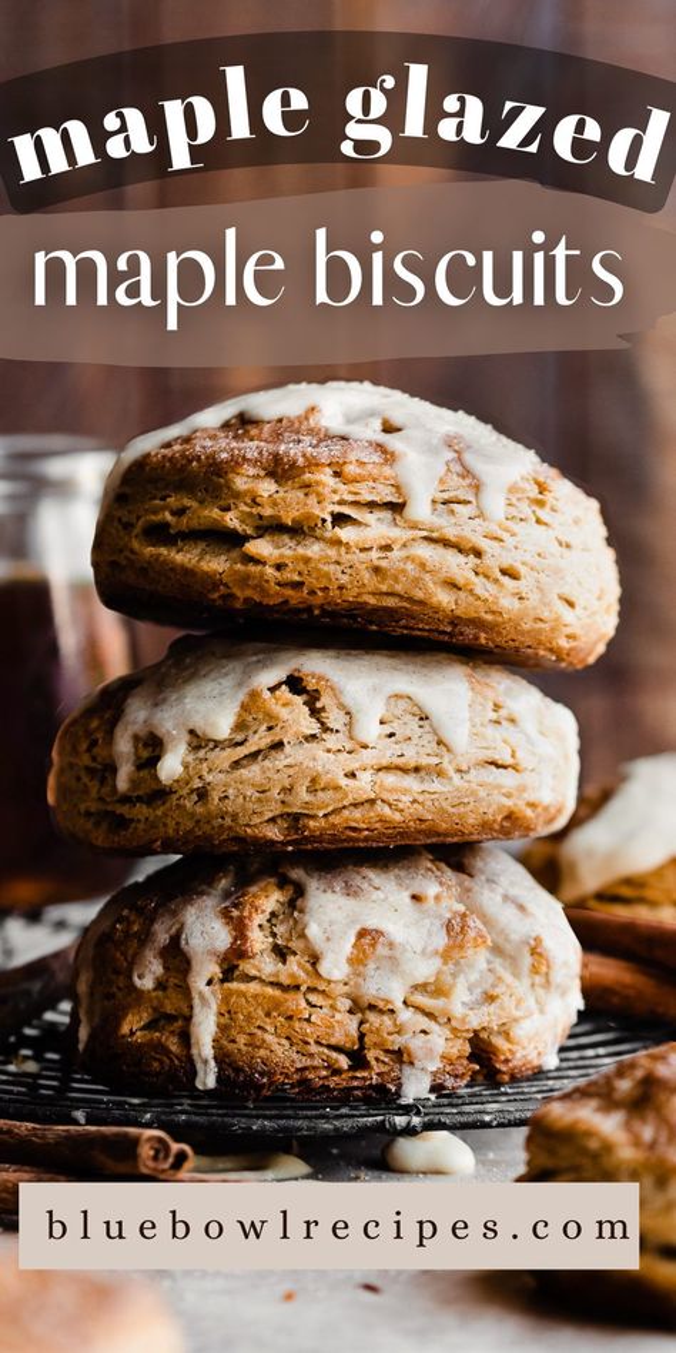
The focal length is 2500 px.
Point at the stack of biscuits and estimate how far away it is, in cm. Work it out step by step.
Location: (331, 752)
Edges: (303, 1095), (371, 387)
Size in the image = sqrt((371 - 303)^2 + (1095 - 387)^2) = 711 px
Physical size: about 10.1 cm
Distance = focal length * physical size / size in the image = 2500 * 10.1 / 711 = 35.5 cm
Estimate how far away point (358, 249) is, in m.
0.378
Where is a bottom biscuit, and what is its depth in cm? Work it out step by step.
Location: (328, 975)
Edges: (80, 988), (576, 962)
Size in the image = sqrt((576 - 80)^2 + (988 - 962)^2) = 497 px
Physical size: about 7.1 cm
Distance = focal length * physical size / size in the image = 2500 * 7.1 / 497 = 35.7 cm
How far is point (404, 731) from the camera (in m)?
0.350
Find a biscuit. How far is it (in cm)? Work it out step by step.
Location: (358, 527)
Edges: (110, 493), (615, 565)
Size in the image = sqrt((615 - 110)^2 + (565 - 493)^2) = 510 px
Physical size: about 7.1 cm
Distance = focal length * physical size / size in the image = 2500 * 7.1 / 510 = 34.8 cm
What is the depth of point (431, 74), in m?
0.362
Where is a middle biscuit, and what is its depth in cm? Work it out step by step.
Location: (311, 752)
Edges: (54, 757), (576, 748)
Size in the image = sqrt((576 - 54)^2 + (757 - 748)^2) = 522 px
Physical size: about 7.3 cm
Distance = focal length * physical size / size in the image = 2500 * 7.3 / 522 = 35.0 cm
